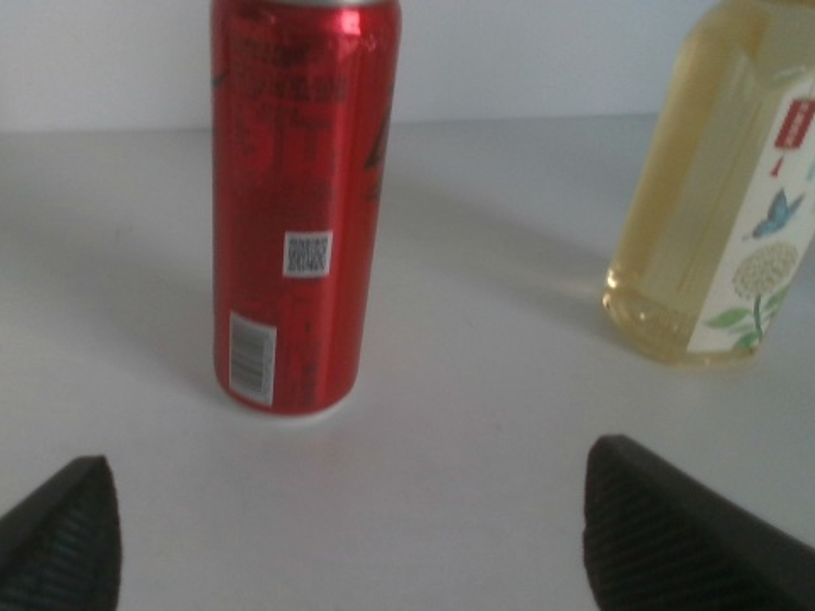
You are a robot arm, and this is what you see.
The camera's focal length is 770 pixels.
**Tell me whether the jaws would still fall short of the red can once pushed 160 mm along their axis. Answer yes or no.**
No.

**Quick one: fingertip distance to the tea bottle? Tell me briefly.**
Distance from the fingertips to the tea bottle: 240 mm.

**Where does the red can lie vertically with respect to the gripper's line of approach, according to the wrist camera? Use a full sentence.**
In the wrist camera image, the vertical offset of the red can from the gripper's pointing line is 16 mm up.

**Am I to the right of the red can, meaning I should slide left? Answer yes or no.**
Yes.

